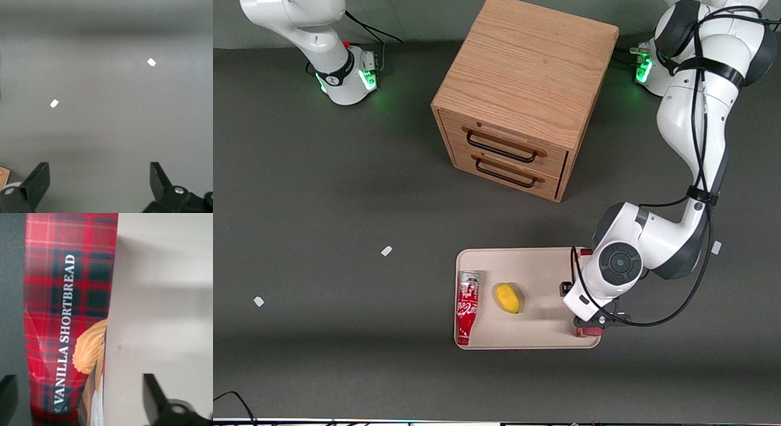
Seen from the wrist camera, the beige tray at x=190, y=275 is offset from the fingertips by 0.097m right.
Depth-wise, along the approach, the beige tray at x=190, y=275 lies in front of the fingers by 0.055m.
The separation between the fingertips and the red cookie box at x=67, y=306 measures 0.081m.
In the end effector frame, the vertical misalignment between the approach axis and the beige tray at x=190, y=275 is 0.068m up.
